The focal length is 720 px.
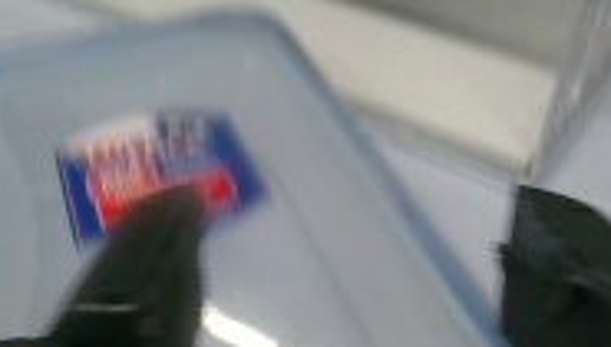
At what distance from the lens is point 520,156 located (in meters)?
0.293

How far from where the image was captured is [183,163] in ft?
0.643

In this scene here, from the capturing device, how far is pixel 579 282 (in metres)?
0.079

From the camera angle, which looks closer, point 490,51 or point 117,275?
point 117,275

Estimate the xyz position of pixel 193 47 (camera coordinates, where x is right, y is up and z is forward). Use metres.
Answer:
(-0.039, 0.043, 0.248)

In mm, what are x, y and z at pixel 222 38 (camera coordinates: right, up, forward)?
(-29, 47, 254)

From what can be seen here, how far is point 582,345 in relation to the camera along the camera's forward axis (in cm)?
7.9

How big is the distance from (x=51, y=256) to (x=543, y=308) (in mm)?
122

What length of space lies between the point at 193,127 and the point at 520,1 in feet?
0.832

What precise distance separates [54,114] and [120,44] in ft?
0.148

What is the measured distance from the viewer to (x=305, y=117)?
0.220 meters

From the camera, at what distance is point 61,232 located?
0.176m

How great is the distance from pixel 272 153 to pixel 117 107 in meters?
0.053

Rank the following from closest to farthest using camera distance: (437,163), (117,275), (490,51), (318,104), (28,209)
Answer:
(117,275) → (28,209) → (318,104) → (437,163) → (490,51)

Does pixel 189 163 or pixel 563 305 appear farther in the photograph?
pixel 189 163

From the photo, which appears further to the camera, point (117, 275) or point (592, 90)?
point (592, 90)

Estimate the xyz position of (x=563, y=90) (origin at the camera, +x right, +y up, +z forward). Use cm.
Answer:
(10.1, 3.2, 28.8)

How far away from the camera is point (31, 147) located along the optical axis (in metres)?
0.203

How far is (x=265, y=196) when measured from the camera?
0.622ft

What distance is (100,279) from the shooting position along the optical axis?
77 mm

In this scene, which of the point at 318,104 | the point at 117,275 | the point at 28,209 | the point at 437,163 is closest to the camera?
the point at 117,275

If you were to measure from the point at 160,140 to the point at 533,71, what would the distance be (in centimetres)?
20.6

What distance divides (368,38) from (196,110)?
0.171 meters
